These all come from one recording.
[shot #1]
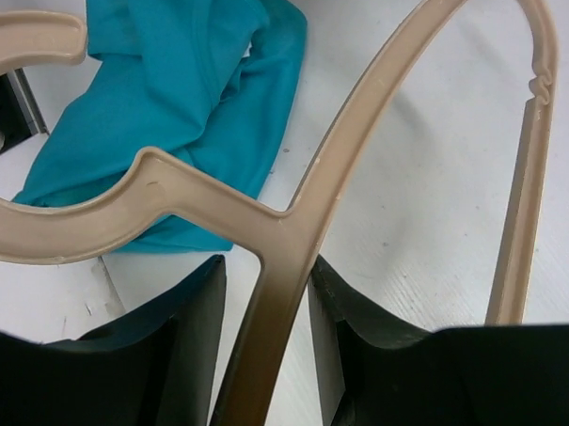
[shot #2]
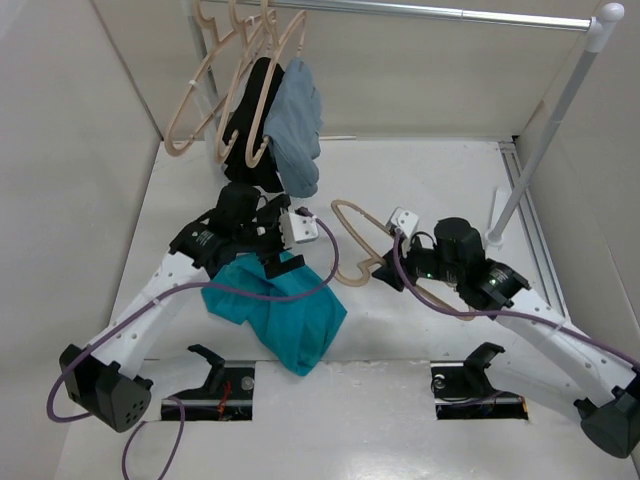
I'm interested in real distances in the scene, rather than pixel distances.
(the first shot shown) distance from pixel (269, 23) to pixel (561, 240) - 334 mm
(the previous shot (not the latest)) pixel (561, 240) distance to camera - 322 mm
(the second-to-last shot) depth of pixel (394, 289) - 324 mm
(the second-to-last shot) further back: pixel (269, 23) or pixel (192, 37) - pixel (269, 23)
